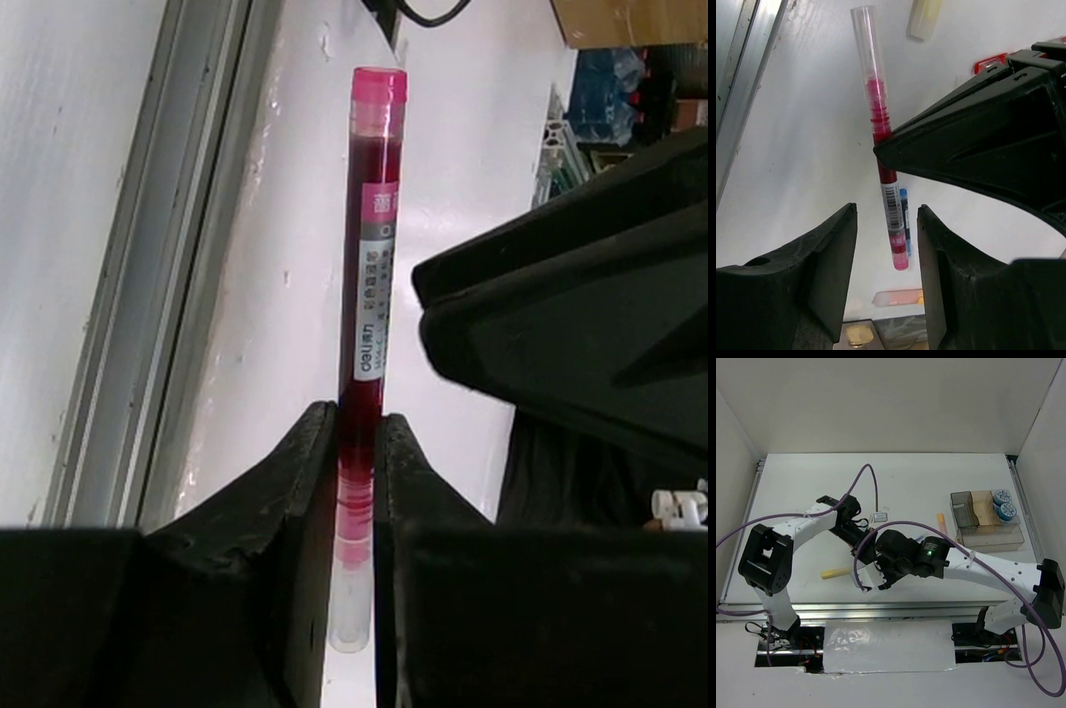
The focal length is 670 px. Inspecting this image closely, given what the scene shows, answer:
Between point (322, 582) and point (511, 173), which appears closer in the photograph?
point (322, 582)

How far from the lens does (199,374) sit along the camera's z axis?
1.049 ft

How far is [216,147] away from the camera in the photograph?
0.321m

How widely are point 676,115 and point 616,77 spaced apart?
784 mm

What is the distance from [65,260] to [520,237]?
0.178m

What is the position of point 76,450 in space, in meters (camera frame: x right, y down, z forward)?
(-0.109, 0.038, 0.269)

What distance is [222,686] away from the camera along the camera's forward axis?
61mm

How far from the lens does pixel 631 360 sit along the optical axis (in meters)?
0.111

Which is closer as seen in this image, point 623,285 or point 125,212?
point 623,285

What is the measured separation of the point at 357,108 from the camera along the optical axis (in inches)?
4.49

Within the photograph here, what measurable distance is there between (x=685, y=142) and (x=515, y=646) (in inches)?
5.58

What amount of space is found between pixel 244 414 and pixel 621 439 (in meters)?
0.256

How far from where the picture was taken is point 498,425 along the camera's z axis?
794mm

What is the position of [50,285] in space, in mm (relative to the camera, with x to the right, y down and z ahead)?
(-110, -25, 247)

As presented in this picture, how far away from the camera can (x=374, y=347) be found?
0.133 meters

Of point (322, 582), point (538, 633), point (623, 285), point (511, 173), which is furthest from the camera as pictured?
point (511, 173)

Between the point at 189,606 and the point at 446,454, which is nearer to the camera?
the point at 189,606

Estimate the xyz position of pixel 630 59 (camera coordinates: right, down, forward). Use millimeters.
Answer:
(1659, -1771, 3921)

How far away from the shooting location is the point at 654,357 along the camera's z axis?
0.363ft

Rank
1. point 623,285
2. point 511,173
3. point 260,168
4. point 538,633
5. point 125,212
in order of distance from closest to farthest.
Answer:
point 538,633
point 623,285
point 125,212
point 260,168
point 511,173

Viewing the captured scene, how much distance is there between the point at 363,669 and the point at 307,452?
1.605ft

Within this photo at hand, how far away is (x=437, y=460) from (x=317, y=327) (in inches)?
10.72

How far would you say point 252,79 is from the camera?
1.074 ft
